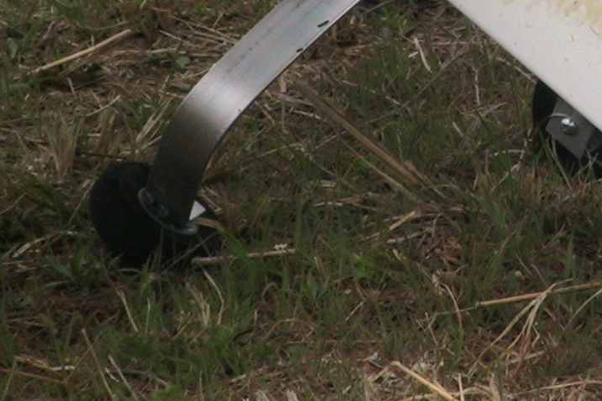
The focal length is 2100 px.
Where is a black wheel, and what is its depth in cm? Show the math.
Position in the image: (138, 222)
Edges: (93, 185), (189, 260)
Span in the image = √((189 - 93)² + (260 - 185)²) = 122 px
Physical span ≈ 6.0 cm
Depth = focal length · physical span / span in the image = 2100 · 6.0 / 122 = 103.3 cm
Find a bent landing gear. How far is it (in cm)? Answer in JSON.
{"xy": [216, 107], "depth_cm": 96.8}
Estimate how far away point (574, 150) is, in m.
1.102
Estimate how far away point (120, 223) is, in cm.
103.9
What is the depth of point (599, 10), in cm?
89.0
